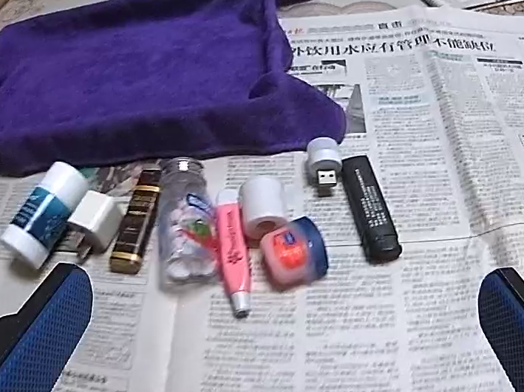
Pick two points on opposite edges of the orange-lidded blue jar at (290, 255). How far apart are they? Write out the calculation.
Physical size ~ 3.7 cm
Edge pixels: (264, 264), (324, 244)
Size in pixels = sqrt((324 - 264)**2 + (264 - 244)**2) = 63 px
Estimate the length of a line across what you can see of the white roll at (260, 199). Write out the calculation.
Physical size ~ 3.5 cm
Edge pixels: (256, 176), (267, 230)
Size in pixels = sqrt((267 - 256)**2 + (230 - 176)**2) = 55 px
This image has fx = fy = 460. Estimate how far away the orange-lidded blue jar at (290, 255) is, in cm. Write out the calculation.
Distance from the camera = focal length * physical size / size in pixels = 460 * 3.7 / 63 = 27.0 cm
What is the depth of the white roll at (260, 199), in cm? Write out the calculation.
Distance from the camera = focal length * physical size / size in pixels = 460 * 3.5 / 55 = 29.3 cm
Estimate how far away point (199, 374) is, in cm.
22.8
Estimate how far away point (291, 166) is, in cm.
33.0
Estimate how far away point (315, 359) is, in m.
0.231
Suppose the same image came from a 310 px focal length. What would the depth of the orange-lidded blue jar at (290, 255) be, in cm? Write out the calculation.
Distance from the camera = focal length * physical size / size in pixels = 310 * 3.7 / 63 = 18.2 cm
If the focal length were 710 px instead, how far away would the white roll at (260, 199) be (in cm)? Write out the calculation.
Distance from the camera = focal length * physical size / size in pixels = 710 * 3.5 / 55 = 45.2 cm
